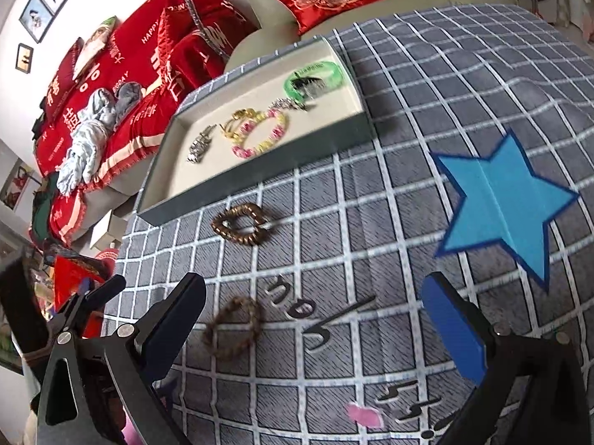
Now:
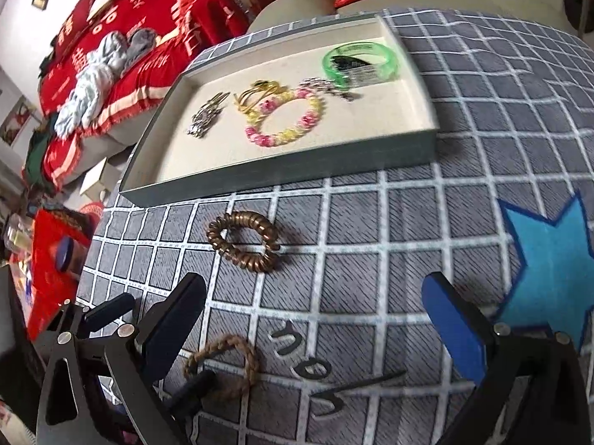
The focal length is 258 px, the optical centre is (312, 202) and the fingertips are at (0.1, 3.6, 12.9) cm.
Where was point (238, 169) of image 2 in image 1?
[230, 174]
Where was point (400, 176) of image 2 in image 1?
[349, 154]
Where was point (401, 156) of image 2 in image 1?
[345, 139]
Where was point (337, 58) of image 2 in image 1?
[295, 80]
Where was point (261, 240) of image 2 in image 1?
[253, 223]
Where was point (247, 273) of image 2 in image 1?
[245, 248]
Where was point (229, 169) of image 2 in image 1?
[224, 175]
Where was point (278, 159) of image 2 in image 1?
[257, 161]
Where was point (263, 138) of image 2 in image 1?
[246, 151]
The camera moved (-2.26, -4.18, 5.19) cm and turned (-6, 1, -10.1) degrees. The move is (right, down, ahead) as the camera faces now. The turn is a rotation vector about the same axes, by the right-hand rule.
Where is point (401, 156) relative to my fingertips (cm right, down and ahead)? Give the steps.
In image 1: (345, 139)
Lens distortion: too large to triangulate
Estimated depth: about 16.0 cm
Right of the camera: about 5.8 cm
Down from the camera: about -3.0 cm
From the fingertips = (right, down, depth) - fingertips = (5.8, -3.0, 16.0) - (0.1, 3.6, 12.9) = (5.7, -6.6, 3.1) cm
If I closed now, would that point be between the fingertips? no
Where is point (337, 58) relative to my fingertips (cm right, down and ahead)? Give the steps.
In image 1: (295, 80)
Lens distortion: too large to triangulate
Estimated depth: about 23.2 cm
Right of the camera: about 2.5 cm
Down from the camera: about -14.6 cm
From the fingertips = (right, down, depth) - fingertips = (2.5, -14.6, 23.2) - (0.1, 3.6, 12.9) = (2.4, -18.2, 10.3) cm
If I closed now, would that point be between the fingertips? no
